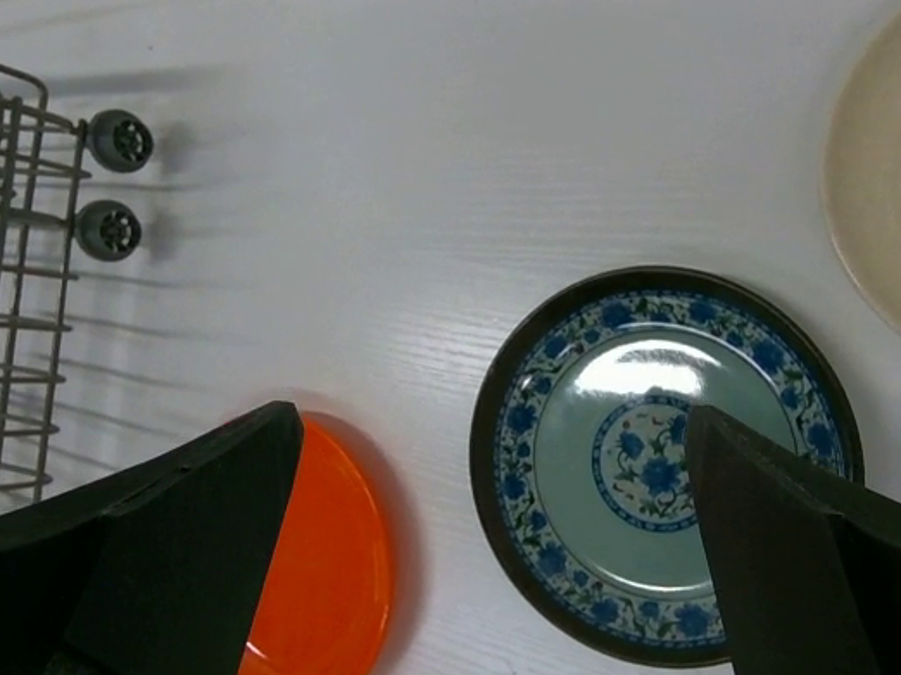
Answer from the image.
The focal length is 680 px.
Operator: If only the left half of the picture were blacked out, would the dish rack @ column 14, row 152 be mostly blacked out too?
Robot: yes
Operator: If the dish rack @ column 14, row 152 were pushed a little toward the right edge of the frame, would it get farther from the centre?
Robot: no
